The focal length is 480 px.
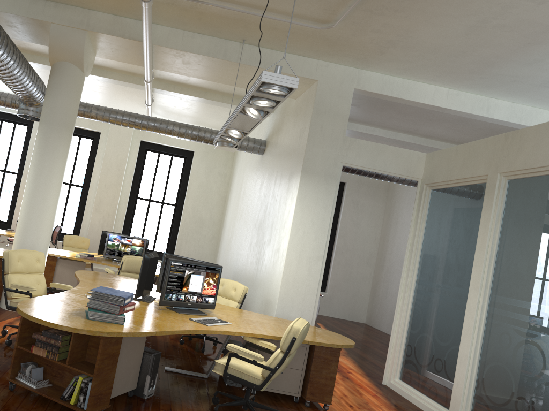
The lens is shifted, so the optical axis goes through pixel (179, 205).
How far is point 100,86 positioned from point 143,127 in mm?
1911

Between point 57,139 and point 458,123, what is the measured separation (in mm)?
6959

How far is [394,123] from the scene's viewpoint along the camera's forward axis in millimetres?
9204

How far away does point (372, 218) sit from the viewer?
550 inches

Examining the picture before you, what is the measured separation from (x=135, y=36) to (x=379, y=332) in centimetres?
1008

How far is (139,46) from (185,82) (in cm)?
231

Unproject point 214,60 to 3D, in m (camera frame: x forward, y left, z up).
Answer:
(6.96, -0.51, 2.12)

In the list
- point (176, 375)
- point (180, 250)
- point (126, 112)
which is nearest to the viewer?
point (176, 375)

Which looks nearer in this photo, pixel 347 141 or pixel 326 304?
pixel 347 141

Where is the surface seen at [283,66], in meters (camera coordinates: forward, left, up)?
(6.90, -1.51, 2.02)

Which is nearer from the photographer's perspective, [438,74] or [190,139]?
[438,74]

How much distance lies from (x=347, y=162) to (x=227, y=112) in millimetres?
4383

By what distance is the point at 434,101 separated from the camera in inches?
276

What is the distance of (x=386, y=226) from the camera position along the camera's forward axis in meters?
13.7

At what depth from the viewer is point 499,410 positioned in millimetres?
4810

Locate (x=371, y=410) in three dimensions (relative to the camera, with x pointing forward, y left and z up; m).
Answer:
(5.45, -2.20, -2.36)

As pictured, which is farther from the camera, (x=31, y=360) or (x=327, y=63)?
(x=327, y=63)

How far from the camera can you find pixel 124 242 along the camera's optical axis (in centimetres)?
959

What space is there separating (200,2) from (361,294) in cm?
1076

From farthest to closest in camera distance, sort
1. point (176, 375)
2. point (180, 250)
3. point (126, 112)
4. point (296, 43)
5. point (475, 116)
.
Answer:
point (180, 250) > point (126, 112) > point (475, 116) > point (296, 43) > point (176, 375)

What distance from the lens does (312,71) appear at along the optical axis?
692 cm

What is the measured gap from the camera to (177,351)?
6.39 metres

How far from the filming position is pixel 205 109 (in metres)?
10.9
